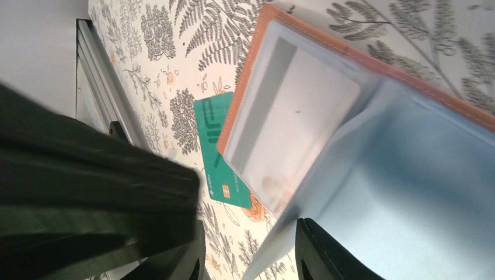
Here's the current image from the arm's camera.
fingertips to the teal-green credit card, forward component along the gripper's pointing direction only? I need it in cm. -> around 9.2 cm
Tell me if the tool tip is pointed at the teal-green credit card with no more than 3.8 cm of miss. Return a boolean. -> false
